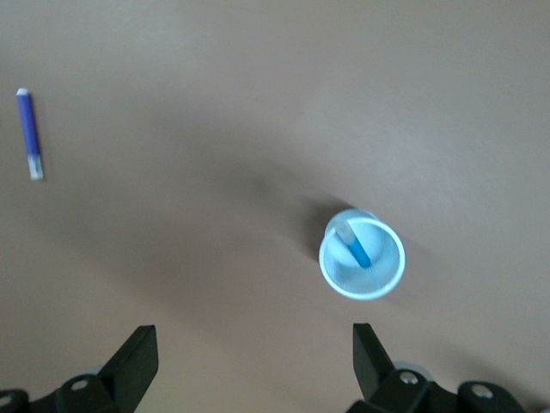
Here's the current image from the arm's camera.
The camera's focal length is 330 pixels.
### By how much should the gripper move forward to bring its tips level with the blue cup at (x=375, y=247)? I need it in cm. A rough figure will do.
27 cm

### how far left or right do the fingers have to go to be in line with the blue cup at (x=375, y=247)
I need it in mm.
right: 143 mm

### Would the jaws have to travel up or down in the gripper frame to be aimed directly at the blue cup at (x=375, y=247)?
down

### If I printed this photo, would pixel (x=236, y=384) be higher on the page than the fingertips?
no

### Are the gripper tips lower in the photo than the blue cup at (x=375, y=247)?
yes

